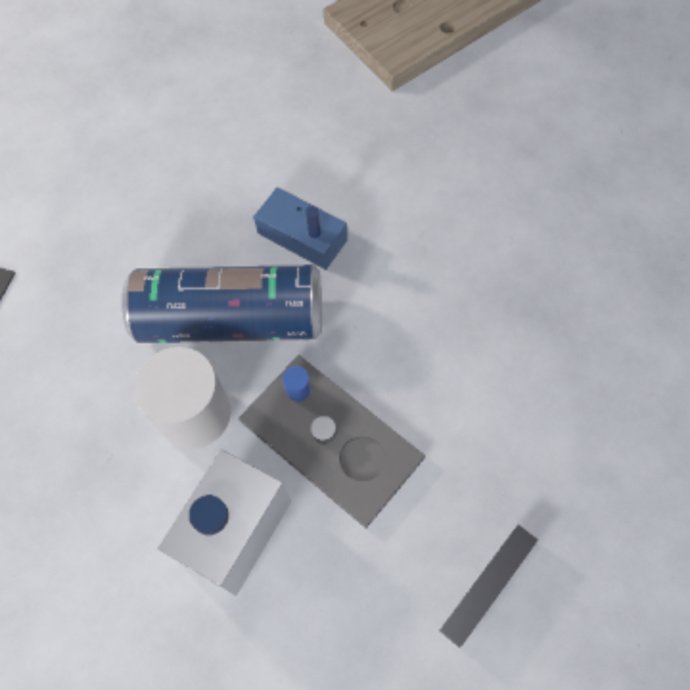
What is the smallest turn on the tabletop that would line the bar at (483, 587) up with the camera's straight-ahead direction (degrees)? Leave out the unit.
45
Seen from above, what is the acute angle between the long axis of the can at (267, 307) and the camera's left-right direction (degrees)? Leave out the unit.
1
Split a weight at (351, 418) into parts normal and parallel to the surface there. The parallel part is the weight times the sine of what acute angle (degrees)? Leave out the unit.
0
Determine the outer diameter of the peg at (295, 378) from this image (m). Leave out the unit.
0.02
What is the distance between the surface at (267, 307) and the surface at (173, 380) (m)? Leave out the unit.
0.08
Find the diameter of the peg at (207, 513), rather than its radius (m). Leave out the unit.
0.02
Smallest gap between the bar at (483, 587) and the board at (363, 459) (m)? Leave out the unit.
0.07
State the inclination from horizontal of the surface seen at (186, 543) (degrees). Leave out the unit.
1
